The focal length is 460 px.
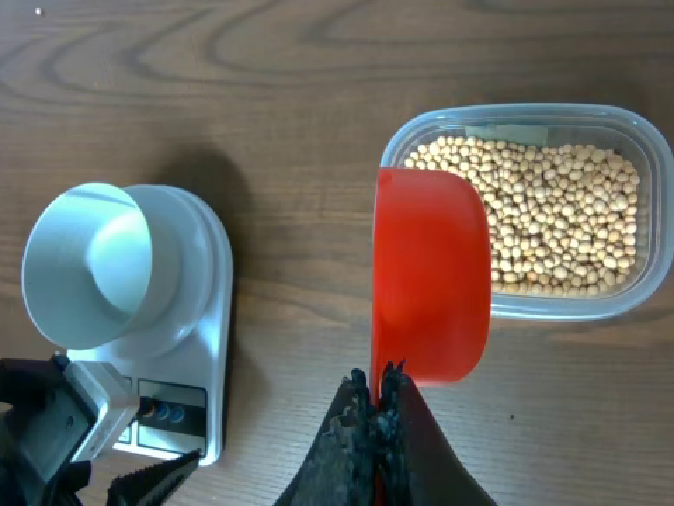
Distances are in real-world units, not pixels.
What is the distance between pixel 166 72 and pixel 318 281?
0.257 m

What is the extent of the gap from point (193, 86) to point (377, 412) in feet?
1.362

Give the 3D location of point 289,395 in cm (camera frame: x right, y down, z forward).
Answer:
(-3.6, 11.1, 35.7)

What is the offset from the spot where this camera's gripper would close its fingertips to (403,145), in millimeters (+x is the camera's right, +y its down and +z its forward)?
(36, -101, 184)

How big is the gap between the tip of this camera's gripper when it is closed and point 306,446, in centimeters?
27.8

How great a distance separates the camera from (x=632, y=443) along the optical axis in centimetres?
27.5

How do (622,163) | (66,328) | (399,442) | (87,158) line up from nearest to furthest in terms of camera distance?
(399,442)
(622,163)
(66,328)
(87,158)

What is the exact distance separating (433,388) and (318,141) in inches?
8.40

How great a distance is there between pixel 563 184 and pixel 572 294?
0.216ft

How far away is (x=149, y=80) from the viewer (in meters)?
0.447

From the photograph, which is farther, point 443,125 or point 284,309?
point 284,309

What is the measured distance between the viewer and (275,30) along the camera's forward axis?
1.330 ft

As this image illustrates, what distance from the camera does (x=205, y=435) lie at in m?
0.358

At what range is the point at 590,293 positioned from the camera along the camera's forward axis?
0.246 meters

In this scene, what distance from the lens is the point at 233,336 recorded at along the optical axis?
0.380m

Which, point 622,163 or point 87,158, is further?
point 87,158

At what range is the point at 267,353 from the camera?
368mm

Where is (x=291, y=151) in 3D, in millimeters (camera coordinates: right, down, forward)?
(-37, -85, 384)

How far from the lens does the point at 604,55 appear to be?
0.309m

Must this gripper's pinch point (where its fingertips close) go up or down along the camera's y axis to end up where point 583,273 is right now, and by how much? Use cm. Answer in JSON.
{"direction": "up", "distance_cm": 2.3}

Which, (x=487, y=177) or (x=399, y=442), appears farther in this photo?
(x=487, y=177)

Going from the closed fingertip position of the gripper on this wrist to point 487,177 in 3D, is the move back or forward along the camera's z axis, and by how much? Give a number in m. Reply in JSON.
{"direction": "forward", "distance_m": 0.182}

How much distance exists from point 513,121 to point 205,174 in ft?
0.872

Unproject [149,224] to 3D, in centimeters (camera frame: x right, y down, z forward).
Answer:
(-12.9, -2.0, 32.2)

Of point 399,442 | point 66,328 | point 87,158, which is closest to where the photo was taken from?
point 399,442

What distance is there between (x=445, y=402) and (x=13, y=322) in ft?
1.398

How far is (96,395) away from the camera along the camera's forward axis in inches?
10.10
